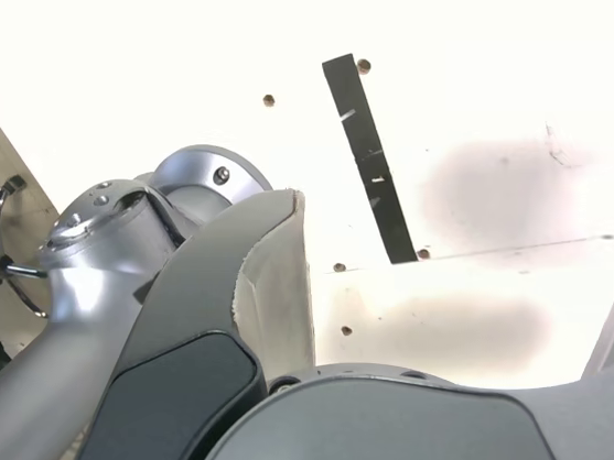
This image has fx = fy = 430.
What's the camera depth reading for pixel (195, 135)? The camera is 306 mm from pixel (195, 135).
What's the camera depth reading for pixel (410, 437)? The camera is 52 mm from pixel (410, 437).
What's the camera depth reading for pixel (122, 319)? The camera is 245 mm from pixel (122, 319).
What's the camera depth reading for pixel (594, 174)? The camera is 248 mm from pixel (594, 174).
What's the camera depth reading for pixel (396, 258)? The camera is 315 mm from pixel (396, 258).
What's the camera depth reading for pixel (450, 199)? The camera is 280 mm from pixel (450, 199).
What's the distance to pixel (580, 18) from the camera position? Depth: 212 mm.
